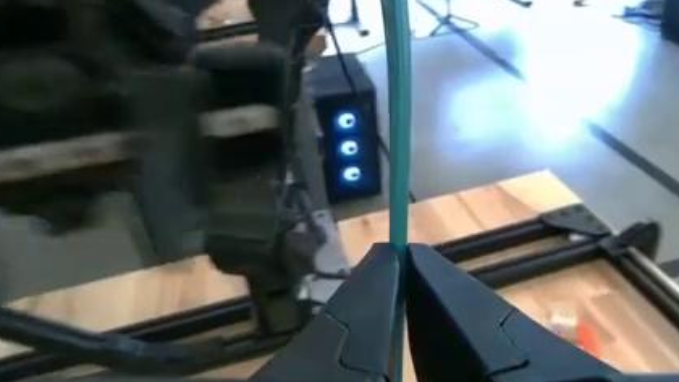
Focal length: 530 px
[request] I'd like to know which is nearer the camera: the point at x=497, y=303 or the point at x=597, y=138.
(1) the point at x=597, y=138
(2) the point at x=497, y=303
[reply] (2) the point at x=497, y=303
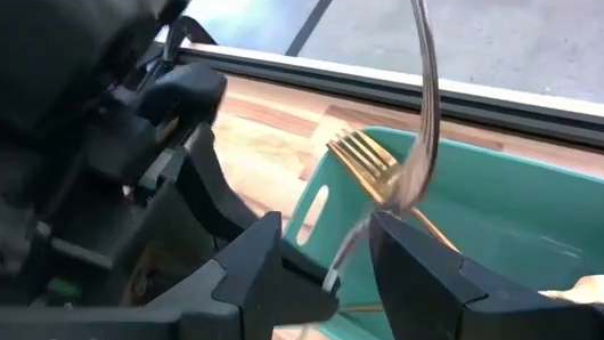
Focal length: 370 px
[request] I'd like to know which is nearer the camera: the point at x=496, y=103 or the point at x=553, y=15.
(1) the point at x=496, y=103
(2) the point at x=553, y=15
[reply] (1) the point at x=496, y=103
